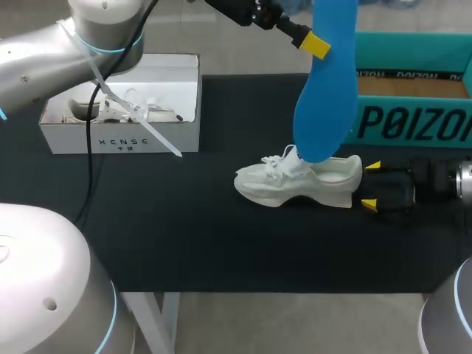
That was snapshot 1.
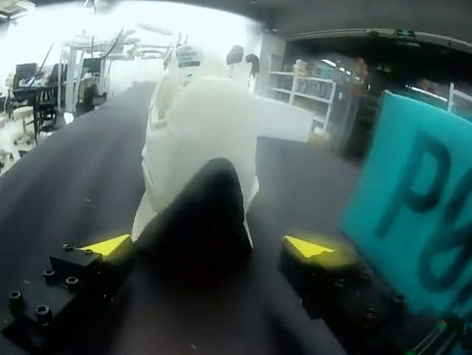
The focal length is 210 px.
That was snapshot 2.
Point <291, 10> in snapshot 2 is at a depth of 3.38 m.
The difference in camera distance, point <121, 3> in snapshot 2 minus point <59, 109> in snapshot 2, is 1.09 m.
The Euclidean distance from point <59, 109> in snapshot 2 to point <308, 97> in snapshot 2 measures 3.98 m.
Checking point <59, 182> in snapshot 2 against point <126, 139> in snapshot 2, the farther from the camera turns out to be point <126, 139> in snapshot 2.
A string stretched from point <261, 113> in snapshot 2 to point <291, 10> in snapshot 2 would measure 4.70 m.
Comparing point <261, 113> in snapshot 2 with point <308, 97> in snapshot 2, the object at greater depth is point <308, 97> in snapshot 2.
